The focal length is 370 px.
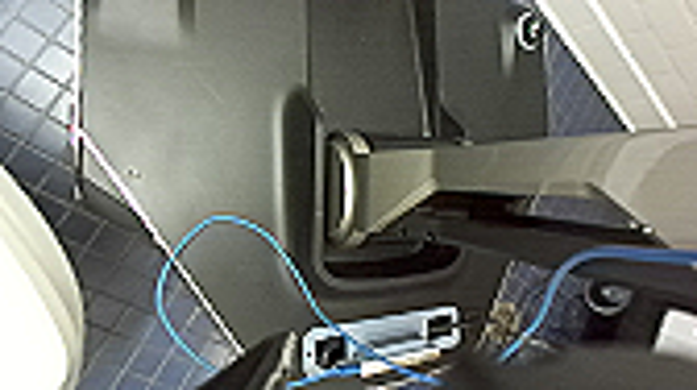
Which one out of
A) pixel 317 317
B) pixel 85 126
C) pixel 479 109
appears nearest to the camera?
pixel 85 126

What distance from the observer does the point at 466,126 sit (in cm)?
53.3

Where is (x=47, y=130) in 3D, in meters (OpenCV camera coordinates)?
(-0.464, -0.116, 0.576)

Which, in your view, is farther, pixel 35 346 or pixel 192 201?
pixel 192 201

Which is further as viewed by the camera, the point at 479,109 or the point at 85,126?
the point at 479,109

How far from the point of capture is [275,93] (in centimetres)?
41.7

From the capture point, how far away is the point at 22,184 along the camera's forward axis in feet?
1.853

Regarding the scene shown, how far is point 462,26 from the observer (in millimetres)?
544

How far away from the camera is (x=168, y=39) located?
375 mm

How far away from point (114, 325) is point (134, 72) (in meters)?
0.468

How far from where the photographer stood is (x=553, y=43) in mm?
1016

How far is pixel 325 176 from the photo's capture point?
403 mm

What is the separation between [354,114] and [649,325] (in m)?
1.022

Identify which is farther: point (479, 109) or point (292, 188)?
point (479, 109)

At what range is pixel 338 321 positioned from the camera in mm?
434

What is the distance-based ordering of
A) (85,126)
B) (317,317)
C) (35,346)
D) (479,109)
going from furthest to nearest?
1. (479,109)
2. (317,317)
3. (85,126)
4. (35,346)

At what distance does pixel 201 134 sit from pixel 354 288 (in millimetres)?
234

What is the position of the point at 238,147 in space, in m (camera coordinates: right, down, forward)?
(-0.112, -0.061, 0.397)

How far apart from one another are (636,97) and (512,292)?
30.90 inches

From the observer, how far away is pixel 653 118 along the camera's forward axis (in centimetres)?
123.3

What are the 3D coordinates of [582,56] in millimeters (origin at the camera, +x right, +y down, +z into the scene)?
(736, -456, 1131)

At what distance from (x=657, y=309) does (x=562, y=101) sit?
0.619 meters

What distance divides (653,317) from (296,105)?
1.116 m
